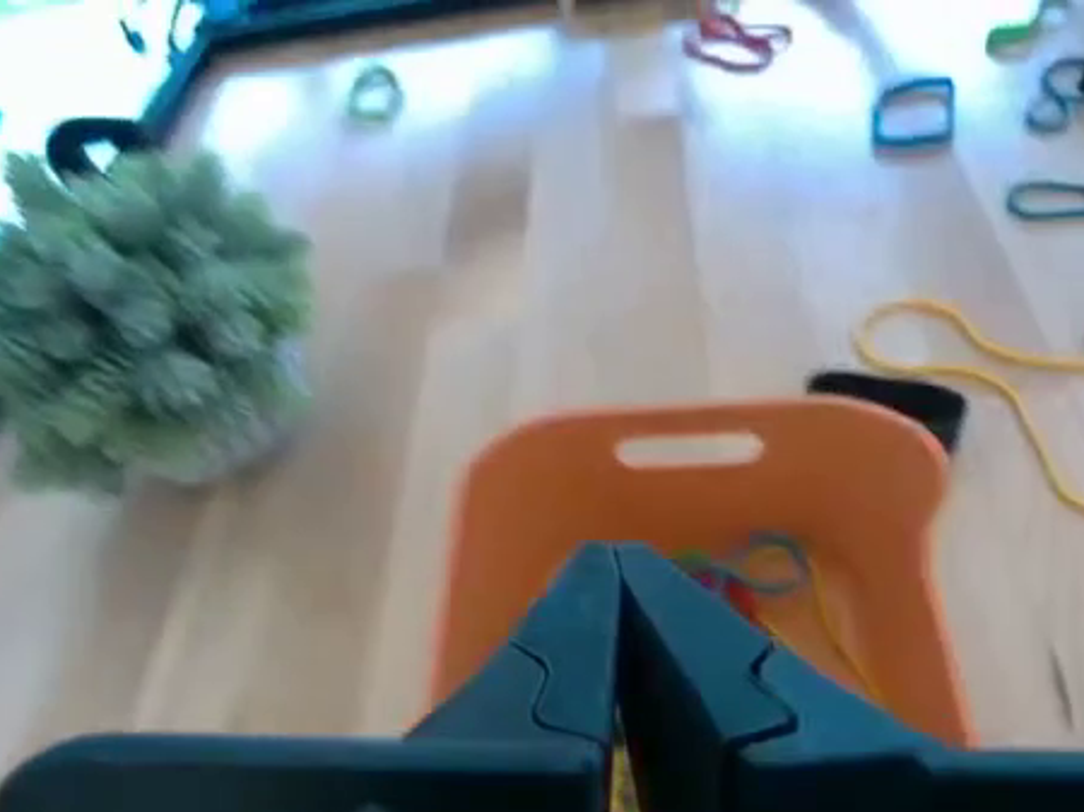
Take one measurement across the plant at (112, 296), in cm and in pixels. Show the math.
Real size ≈ 12.6 cm
Edges: (112, 165), (112, 490)
Size in the image = 490 − 165 = 325 px
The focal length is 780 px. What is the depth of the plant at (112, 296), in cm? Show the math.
Distance = focal length × real size / size in the image = 780 × 12.6 / 325 = 30.2 cm
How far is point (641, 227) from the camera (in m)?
0.43
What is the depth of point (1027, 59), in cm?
45.7
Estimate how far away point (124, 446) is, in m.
0.29
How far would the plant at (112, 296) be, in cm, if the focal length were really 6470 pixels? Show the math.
Distance = focal length × real size / size in the image = 6470 × 12.6 / 325 = 250.8 cm
